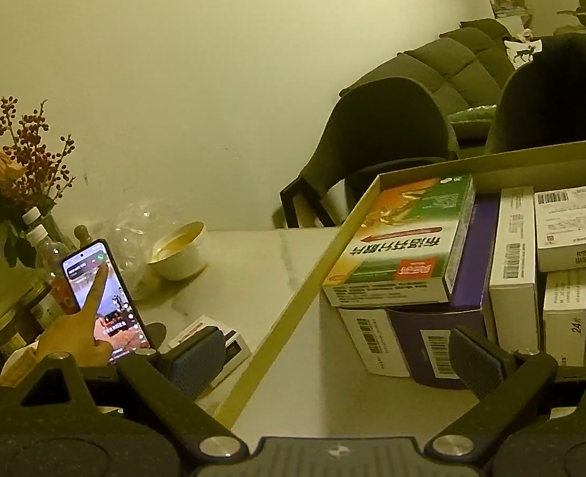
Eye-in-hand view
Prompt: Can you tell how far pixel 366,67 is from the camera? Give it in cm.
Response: Looks like 150.7cm.

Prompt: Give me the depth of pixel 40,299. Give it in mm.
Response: Close to 609mm.

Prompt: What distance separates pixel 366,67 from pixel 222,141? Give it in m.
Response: That's roughly 0.816m.

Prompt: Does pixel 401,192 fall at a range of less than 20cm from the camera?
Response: nope

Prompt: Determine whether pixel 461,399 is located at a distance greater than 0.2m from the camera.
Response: yep

